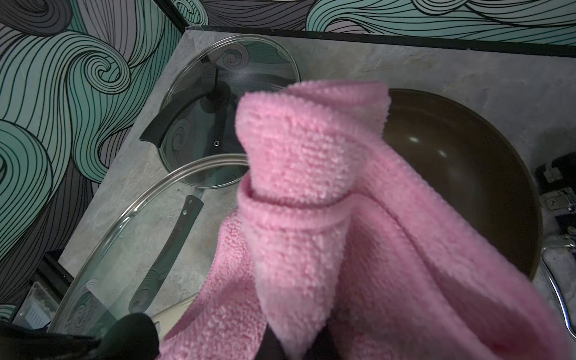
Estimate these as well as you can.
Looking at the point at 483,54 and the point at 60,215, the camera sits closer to the point at 483,54.
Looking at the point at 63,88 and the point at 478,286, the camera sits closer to the point at 478,286.
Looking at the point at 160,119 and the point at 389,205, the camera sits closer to the point at 389,205.
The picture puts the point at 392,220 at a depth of 8 cm.
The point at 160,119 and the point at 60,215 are 52 cm apart.
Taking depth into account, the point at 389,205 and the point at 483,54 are 48 cm apart.
